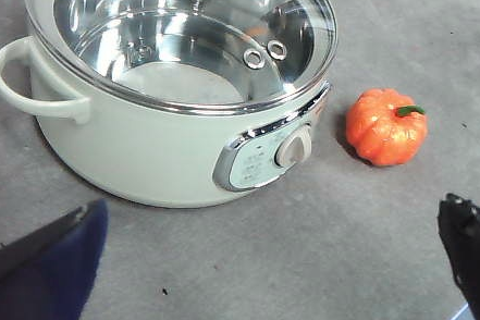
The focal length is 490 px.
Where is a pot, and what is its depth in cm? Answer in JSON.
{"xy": [176, 49], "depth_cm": 51.9}
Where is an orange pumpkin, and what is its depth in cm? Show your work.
Position in the image: (384, 123)
Edge pixels: (351, 108), (419, 146)
Span in pixels = √((419 - 351)² + (146 - 108)²) = 78 px
Physical span ≈ 7.6 cm
Distance = focal length · physical span / span in pixels = 490 · 7.6 / 78 = 47.7 cm
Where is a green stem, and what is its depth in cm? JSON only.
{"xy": [402, 111], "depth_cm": 48.4}
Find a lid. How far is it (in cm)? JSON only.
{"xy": [179, 14], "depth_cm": 49.3}
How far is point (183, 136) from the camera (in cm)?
32.7
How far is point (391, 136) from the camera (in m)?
0.48
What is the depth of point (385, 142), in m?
0.48
